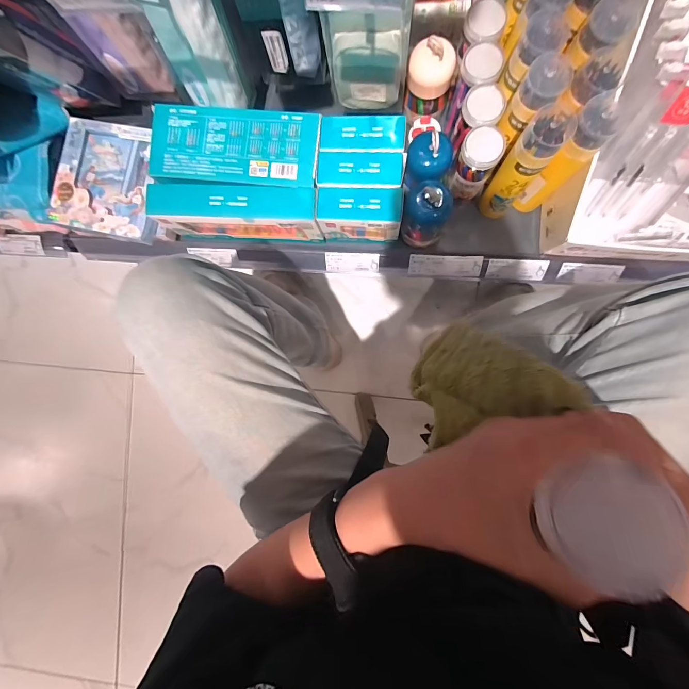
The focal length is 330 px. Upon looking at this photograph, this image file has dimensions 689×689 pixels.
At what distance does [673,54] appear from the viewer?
1.166ft

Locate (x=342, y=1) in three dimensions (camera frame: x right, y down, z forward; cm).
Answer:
(-0.1, -28.0, 27.2)

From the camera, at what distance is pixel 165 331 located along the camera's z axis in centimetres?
30.0

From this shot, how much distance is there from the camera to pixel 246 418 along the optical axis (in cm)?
32.7

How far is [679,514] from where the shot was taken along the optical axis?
13.6 centimetres

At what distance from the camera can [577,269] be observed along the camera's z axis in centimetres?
54.9

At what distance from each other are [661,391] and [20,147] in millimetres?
946

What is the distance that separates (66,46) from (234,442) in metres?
0.606

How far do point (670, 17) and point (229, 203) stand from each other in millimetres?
543

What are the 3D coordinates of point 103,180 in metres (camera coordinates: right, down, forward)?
(-0.410, -0.278, 0.565)

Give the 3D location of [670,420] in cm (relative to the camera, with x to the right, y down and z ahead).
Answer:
(30.5, 7.1, 31.1)

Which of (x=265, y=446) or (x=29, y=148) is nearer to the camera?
(x=265, y=446)

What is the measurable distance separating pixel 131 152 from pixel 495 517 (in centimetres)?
71.5

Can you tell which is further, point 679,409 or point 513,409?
point 679,409

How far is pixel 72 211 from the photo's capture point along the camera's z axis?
0.562 meters

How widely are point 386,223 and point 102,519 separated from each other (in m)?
1.103

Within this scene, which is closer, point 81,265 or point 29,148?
point 29,148

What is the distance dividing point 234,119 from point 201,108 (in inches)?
2.55

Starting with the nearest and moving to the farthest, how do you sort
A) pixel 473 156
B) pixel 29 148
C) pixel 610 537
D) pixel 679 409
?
pixel 610 537 < pixel 679 409 < pixel 473 156 < pixel 29 148

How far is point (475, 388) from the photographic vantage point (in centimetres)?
23.5

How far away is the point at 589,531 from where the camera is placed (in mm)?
140

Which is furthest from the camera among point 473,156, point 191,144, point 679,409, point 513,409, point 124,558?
point 124,558

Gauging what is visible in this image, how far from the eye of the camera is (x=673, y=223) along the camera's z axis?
48.5 centimetres
